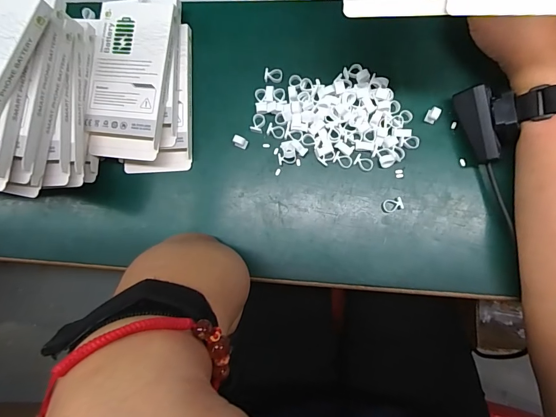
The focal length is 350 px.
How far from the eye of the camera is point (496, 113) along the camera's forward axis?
0.995 ft

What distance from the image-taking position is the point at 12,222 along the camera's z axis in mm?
392

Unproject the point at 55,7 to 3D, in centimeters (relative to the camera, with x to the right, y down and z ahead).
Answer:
(-17.4, -15.7, 27.4)

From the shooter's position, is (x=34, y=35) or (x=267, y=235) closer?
(x=34, y=35)

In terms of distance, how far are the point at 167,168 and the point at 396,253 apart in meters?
0.247

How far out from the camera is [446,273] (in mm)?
334

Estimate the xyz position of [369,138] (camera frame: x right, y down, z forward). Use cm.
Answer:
(9.0, -6.8, 34.7)

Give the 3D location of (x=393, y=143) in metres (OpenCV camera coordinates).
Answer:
(0.112, -0.063, 0.342)

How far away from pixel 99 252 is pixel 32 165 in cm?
12.0

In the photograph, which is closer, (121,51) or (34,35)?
(34,35)

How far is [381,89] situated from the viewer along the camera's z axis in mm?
340

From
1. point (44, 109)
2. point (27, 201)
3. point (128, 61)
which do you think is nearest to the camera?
point (44, 109)

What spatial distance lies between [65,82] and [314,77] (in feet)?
0.754

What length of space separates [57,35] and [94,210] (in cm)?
16.9

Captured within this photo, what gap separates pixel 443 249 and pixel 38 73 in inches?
14.86

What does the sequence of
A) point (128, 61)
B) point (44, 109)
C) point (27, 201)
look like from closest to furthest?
point (44, 109) → point (128, 61) → point (27, 201)

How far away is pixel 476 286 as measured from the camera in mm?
329

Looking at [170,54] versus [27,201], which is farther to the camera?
[27,201]

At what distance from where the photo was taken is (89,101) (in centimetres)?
34.0

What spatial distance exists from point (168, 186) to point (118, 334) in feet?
0.847

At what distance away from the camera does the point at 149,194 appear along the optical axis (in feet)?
1.227

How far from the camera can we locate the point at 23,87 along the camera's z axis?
26.7 centimetres

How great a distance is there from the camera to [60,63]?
11.56 inches
